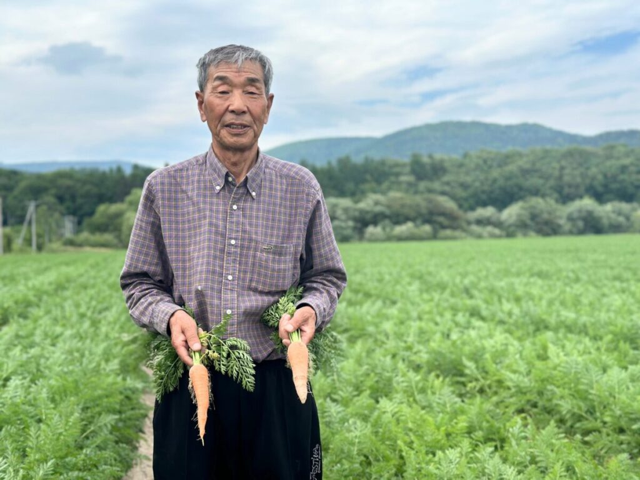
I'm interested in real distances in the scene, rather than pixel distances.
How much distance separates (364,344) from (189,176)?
5915mm

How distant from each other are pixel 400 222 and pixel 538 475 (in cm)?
7231

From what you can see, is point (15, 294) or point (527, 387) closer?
point (527, 387)

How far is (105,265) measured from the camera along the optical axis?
28.1 meters

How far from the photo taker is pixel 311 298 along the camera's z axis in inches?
101

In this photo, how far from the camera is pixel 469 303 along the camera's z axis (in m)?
11.8

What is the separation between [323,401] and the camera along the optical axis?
5625 millimetres

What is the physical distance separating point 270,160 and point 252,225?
0.30 metres

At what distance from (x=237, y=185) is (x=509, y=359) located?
16.3ft

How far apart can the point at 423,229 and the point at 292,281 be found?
230 ft

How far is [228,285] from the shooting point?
2.54 meters

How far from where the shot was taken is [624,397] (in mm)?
5227

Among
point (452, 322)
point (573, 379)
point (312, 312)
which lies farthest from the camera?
point (452, 322)

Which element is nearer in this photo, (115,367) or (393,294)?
(115,367)

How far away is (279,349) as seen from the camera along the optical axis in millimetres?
2578

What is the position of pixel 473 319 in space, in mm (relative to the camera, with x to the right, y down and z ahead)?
(2224, 1146, 9578)

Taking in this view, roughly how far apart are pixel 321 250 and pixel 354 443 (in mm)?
2384

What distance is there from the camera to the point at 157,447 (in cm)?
269

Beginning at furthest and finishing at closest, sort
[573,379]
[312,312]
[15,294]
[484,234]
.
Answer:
1. [484,234]
2. [15,294]
3. [573,379]
4. [312,312]

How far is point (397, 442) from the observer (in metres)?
4.82

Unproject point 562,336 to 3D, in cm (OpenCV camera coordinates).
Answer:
(304, 121, 830)

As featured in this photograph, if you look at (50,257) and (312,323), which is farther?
(50,257)

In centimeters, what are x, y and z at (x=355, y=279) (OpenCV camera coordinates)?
(104, 115, 1953)
